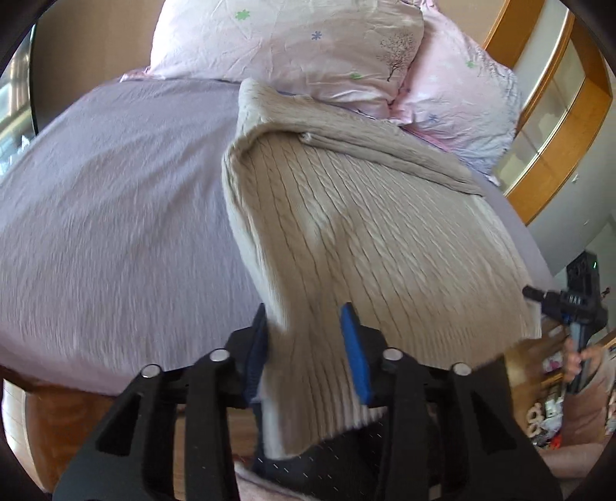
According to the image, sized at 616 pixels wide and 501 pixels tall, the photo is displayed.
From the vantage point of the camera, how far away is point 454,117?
424mm

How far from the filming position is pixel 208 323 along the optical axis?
0.349ft

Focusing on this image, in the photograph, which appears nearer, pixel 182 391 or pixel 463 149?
pixel 182 391

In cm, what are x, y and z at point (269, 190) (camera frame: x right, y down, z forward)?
(-2.5, -4.9, 17.0)

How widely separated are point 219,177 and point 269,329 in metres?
0.125

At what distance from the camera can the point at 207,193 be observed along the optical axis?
156 mm

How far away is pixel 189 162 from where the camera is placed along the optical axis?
170mm

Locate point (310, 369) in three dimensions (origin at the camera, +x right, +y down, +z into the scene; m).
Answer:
(0.003, 0.054, 0.105)

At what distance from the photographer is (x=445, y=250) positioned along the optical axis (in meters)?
0.208

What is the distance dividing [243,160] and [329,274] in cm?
11.4

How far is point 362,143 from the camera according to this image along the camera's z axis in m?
0.251

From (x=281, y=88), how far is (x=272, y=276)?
1.247 ft

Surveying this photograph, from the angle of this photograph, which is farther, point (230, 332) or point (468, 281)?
point (468, 281)

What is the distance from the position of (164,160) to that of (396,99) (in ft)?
1.702

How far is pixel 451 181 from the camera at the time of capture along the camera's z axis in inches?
12.58

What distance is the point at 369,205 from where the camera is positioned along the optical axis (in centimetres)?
20.3

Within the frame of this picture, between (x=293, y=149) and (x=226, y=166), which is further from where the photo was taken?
(x=293, y=149)

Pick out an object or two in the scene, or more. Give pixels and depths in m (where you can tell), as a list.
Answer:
- lilac bed sheet (115,216): 0.118 m
- beige cable-knit sweater (365,231)
